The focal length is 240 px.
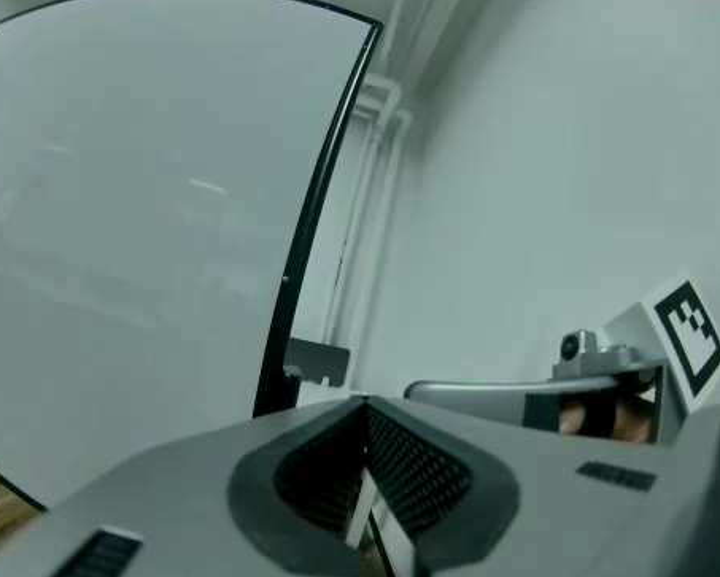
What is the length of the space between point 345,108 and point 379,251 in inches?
56.32

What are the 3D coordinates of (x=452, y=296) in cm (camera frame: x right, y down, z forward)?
(42.5, 3.9, 106.7)

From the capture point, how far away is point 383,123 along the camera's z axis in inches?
63.79

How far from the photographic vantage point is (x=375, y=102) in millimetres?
1521

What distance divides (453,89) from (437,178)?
0.873 metres

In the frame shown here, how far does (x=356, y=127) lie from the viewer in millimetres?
1759

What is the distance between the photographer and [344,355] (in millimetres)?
1526

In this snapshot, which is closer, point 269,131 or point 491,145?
point 269,131

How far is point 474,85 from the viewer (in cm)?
121.0

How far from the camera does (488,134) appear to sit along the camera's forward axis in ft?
3.338

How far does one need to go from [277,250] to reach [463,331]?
35.48 inches

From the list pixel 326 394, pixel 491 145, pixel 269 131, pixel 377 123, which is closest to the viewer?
pixel 269 131

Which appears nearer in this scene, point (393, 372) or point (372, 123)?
point (393, 372)

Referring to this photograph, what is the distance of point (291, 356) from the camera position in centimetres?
146.6

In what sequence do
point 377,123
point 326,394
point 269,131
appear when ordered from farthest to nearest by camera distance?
point 377,123 > point 326,394 > point 269,131

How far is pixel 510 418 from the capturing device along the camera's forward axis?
0.089m

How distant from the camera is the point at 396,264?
1718 millimetres

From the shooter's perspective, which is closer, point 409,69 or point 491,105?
point 491,105

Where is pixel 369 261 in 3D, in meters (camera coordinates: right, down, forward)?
(0.066, -0.188, 1.651)

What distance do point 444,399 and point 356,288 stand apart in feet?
5.152

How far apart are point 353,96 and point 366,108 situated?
6.002ft

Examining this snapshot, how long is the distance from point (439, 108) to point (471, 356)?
1.996 metres

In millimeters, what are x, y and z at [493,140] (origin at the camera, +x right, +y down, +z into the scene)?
(664, -728, 975)
